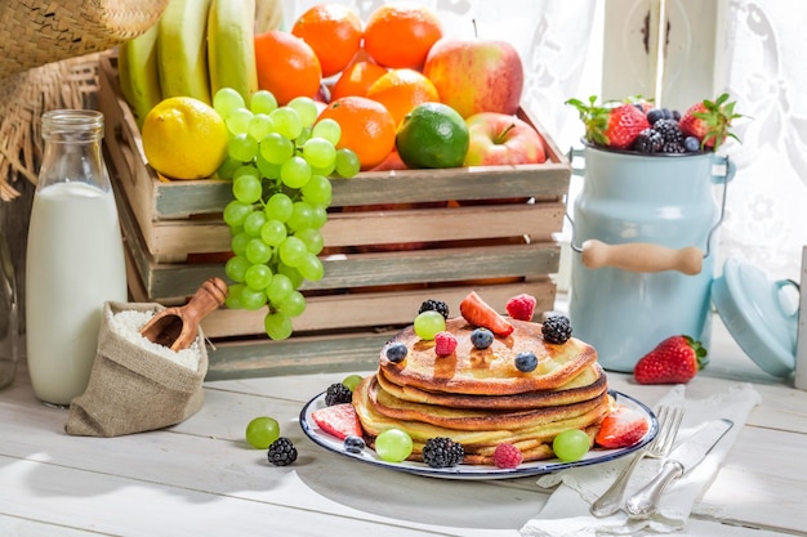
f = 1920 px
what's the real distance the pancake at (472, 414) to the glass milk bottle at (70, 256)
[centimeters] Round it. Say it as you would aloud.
thirty-five centimetres
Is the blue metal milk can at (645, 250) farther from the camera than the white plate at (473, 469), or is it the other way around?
the blue metal milk can
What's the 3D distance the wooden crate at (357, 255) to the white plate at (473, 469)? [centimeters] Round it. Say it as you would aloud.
twenty-nine centimetres
